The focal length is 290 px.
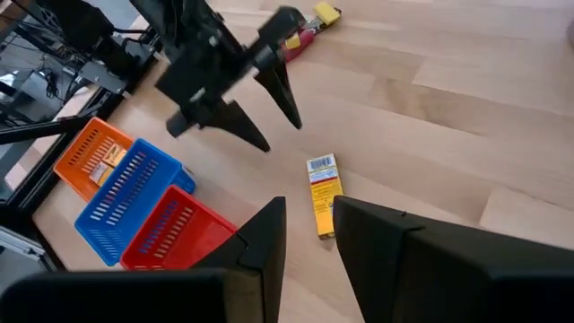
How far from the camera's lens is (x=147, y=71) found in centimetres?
61.8

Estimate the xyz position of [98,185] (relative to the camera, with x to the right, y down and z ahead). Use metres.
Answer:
(-0.322, 0.043, 0.499)

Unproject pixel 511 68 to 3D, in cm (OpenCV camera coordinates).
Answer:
(26.0, -10.5, 33.2)

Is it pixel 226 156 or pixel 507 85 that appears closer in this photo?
pixel 507 85

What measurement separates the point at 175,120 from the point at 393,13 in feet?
1.158

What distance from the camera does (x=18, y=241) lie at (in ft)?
1.585

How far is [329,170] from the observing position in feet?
1.158

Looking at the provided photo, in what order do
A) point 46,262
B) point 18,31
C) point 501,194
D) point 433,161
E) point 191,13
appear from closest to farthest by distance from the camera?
point 191,13 → point 501,194 → point 433,161 → point 46,262 → point 18,31

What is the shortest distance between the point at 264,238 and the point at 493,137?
1.080 ft

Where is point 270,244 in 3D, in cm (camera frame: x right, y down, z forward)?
(-0.4, 2.0, 7.0)

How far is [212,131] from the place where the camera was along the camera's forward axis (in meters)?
0.468

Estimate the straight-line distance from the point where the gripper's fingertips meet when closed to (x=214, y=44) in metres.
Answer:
0.211

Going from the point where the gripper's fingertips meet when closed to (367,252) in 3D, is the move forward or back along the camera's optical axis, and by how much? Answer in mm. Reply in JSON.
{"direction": "back", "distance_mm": 32}

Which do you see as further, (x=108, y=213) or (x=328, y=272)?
(x=108, y=213)

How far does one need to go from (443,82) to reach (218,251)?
37.5cm

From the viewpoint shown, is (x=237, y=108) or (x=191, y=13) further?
(x=237, y=108)

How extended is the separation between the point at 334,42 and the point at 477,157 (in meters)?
0.264

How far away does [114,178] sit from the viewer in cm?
42.8

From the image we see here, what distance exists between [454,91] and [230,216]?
0.319 meters

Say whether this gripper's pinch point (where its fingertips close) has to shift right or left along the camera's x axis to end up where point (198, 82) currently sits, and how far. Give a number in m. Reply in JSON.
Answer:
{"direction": "left", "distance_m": 0.095}

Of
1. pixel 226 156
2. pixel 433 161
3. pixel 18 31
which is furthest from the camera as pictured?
pixel 18 31

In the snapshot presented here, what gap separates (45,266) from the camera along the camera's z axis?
476mm

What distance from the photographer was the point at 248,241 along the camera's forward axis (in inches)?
2.77

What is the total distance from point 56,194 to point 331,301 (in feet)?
1.807

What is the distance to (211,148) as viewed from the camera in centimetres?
45.3

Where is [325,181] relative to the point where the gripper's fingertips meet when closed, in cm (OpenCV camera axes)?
(3.7, 0.7, 24.0)

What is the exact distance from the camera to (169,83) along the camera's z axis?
28.1 cm
